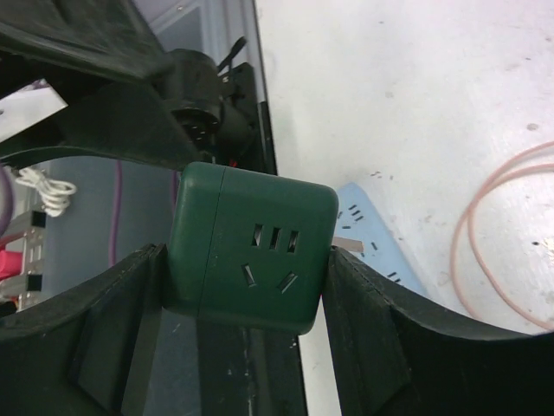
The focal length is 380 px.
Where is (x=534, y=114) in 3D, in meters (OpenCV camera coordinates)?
(0.210, -0.076, 0.319)

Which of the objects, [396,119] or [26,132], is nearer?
[26,132]

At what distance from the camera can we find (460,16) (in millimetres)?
366

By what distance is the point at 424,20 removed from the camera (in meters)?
0.384

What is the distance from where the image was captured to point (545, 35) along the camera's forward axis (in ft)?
1.072

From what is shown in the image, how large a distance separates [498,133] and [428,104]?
6.6 centimetres

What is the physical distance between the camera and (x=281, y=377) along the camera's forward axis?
38.4 cm

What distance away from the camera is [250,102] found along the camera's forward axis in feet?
1.542

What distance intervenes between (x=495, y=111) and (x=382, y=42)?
0.138 meters

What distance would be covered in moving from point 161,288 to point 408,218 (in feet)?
0.900

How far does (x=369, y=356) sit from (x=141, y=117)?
0.600 feet

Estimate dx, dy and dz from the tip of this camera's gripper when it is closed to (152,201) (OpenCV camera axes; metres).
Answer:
(-0.169, -0.028, 0.391)

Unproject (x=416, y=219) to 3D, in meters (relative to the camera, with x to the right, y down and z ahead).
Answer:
(0.126, 0.011, 0.350)

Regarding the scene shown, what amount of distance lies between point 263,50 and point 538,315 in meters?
0.407

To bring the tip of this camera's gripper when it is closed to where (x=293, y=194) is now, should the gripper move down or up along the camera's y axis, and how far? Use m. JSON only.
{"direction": "up", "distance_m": 0.023}

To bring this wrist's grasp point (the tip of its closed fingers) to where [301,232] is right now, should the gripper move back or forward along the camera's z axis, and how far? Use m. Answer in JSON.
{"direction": "back", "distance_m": 0.018}

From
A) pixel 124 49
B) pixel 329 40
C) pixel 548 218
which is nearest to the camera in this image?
pixel 124 49

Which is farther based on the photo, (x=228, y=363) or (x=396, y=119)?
(x=228, y=363)

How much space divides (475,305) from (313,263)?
0.793 ft

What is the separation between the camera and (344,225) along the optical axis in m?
0.354

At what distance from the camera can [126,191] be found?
0.576m

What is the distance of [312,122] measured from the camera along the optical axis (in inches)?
16.87

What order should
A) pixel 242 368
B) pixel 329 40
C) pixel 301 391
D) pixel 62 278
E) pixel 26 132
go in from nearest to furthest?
pixel 26 132 < pixel 301 391 < pixel 242 368 < pixel 329 40 < pixel 62 278

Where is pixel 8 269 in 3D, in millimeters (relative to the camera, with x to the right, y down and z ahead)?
(-537, 122, 709)

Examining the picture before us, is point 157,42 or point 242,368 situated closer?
point 157,42

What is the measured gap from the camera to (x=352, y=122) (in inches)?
15.83

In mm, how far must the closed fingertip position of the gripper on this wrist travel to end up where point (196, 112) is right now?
234
